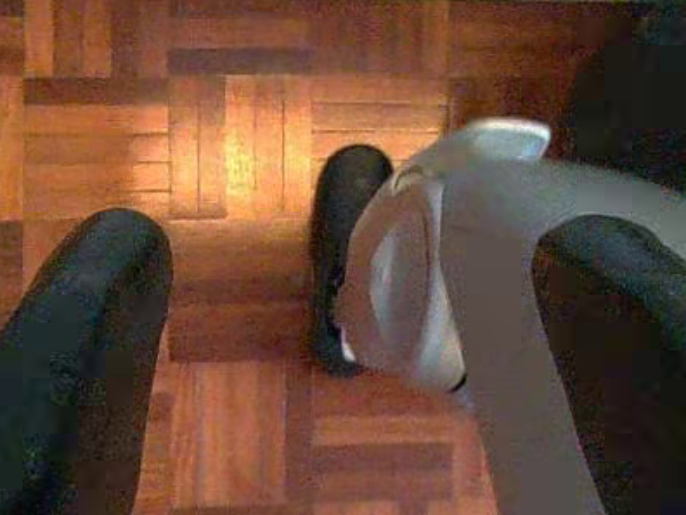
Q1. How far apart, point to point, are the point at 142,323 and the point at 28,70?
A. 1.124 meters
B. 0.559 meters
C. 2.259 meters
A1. B.

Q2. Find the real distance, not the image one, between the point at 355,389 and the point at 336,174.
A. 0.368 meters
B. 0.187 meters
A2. B.

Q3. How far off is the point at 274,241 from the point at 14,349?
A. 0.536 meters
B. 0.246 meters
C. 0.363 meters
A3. A.

